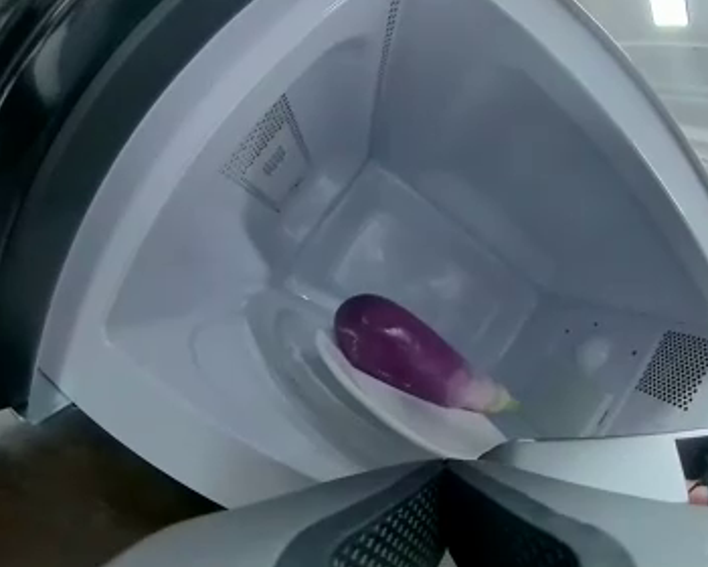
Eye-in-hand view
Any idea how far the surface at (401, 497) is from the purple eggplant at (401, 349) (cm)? 11.1 cm
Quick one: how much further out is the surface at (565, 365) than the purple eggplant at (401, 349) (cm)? 4.9 cm
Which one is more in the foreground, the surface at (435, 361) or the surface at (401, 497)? the surface at (401, 497)
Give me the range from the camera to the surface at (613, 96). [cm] 8.3 cm
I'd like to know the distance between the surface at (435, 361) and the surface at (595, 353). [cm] 15.7 cm
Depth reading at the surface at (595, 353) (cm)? 20.5 cm
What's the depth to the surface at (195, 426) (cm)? 9.7 cm
